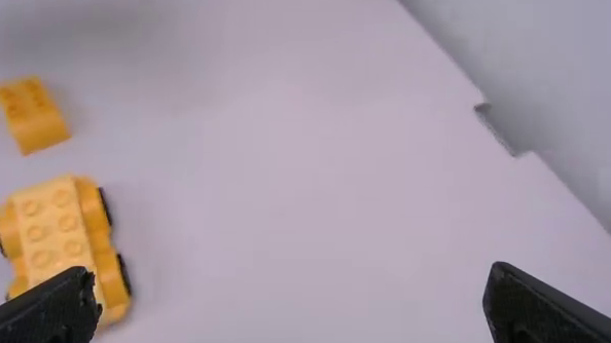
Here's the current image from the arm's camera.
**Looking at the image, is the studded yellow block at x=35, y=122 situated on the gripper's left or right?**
Left for the studded yellow block at x=35, y=122.

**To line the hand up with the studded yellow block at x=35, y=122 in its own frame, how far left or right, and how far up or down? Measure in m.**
The gripper should go 0.179m left and 0.039m down.

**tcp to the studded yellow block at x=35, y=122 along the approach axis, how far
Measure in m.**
0.188m forward.

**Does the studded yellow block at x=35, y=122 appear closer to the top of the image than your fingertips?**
Yes.

